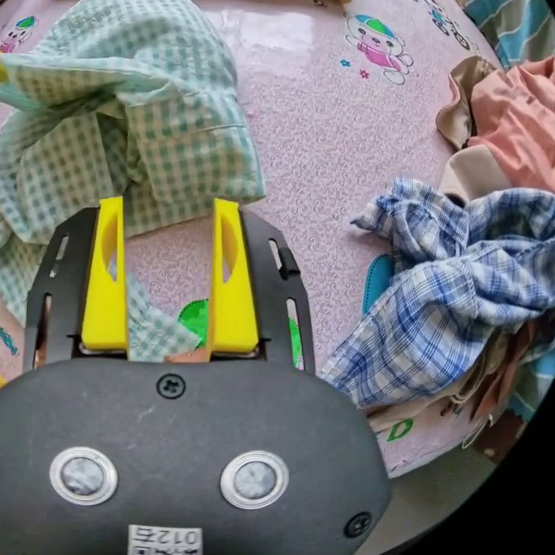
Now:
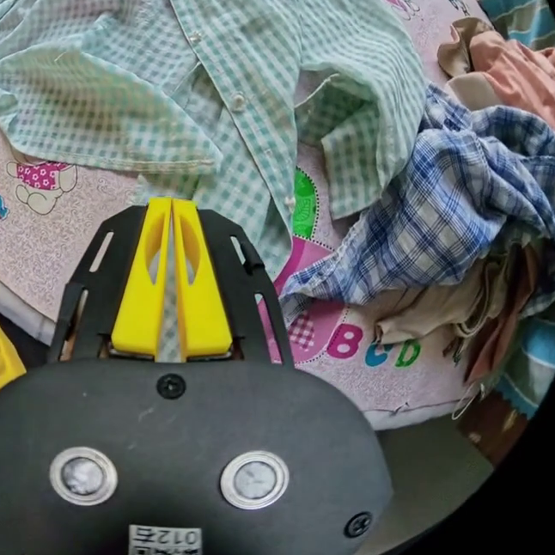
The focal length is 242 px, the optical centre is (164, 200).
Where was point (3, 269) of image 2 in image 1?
hidden
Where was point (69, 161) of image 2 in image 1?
hidden
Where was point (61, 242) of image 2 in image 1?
hidden
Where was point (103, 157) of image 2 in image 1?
hidden
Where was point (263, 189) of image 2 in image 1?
hidden
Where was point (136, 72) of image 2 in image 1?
hidden
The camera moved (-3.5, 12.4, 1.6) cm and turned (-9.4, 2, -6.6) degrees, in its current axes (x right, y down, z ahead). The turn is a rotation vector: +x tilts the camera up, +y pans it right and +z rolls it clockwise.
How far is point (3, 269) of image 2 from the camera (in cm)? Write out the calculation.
Same point in image 1: hidden, so can't triangulate
Depth by eye ≈ 26.7 cm
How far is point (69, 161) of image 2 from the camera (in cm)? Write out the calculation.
Same point in image 1: hidden, so can't triangulate
Depth by eye ≈ 26.1 cm
